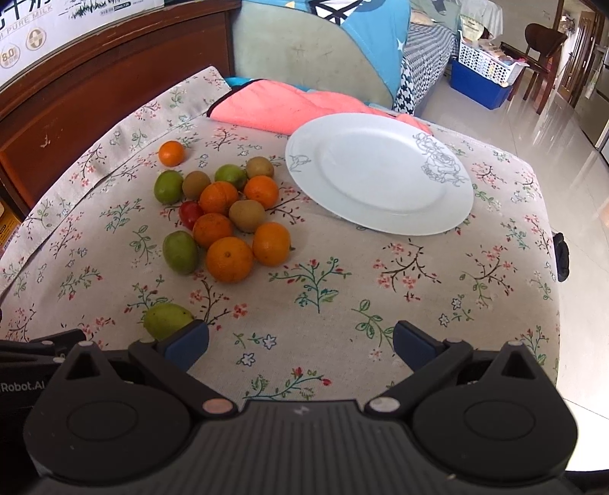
**Which is farther out, the stray green fruit seen at (x=168, y=321) or the plate seen at (x=449, y=223)?**
the plate

**What is the distance between the camera and the spot at pixel (x=442, y=138)?**
13.9 in

**Is the spot at pixel (x=489, y=415) more in the foreground than the spot at pixel (x=259, y=107)?**
yes

**Need depth of the spot at pixel (x=520, y=129) from the camera.**
46.5 in

**Estimate the depth separation of the spot at pixel (x=184, y=93) relative to the spot at pixel (x=115, y=122).**
2.3 in

**How far does the camera sit from the spot at pixel (x=320, y=243)?**
9.1 in

**What's the length of the vector from the plate seen at (x=449, y=223) to the stray green fruit seen at (x=168, y=321)?**
9.5 in

**how far between the spot at pixel (x=259, y=107) and the spot at pixel (x=520, y=129)**
67.1 in

